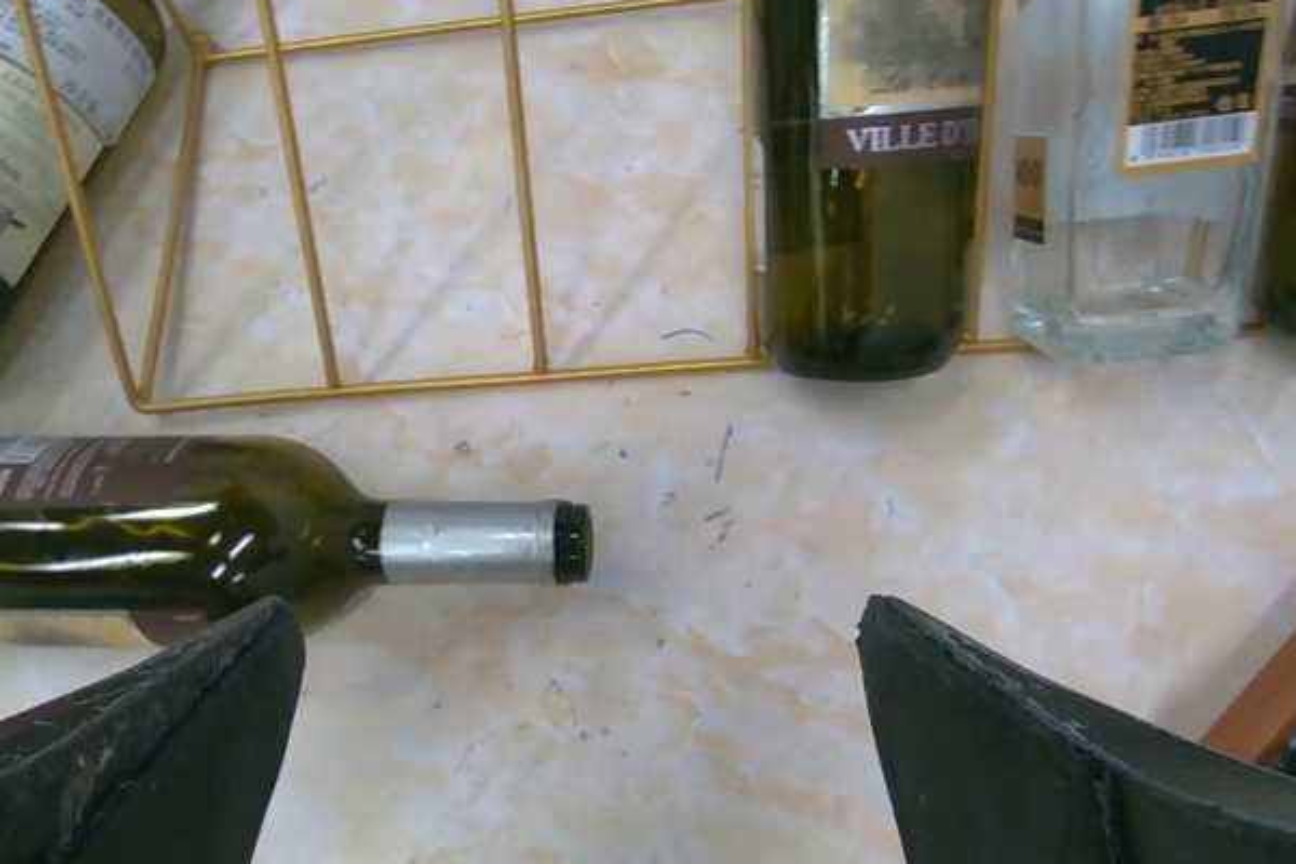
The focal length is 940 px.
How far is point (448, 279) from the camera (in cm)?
40.5
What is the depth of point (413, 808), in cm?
32.7
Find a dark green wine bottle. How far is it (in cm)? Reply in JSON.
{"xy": [875, 29], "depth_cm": 27.8}
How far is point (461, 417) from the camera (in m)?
0.380
